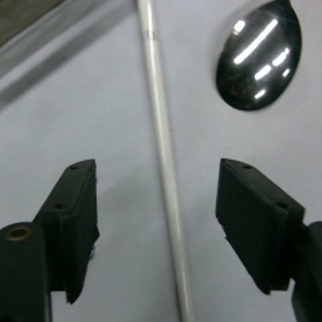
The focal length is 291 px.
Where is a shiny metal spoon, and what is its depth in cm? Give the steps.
Location: (258, 60)
Edge pixels: (226, 39), (296, 69)
Size in pixels = sqrt((296 - 226)^2 + (69 - 39)^2) = 76 px
Actual size: about 3.8 cm
Depth = focal length * actual size / size in pixels = 291 * 3.8 / 76 = 14.5 cm
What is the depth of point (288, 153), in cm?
14.7
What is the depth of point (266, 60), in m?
0.145
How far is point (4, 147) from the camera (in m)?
0.142
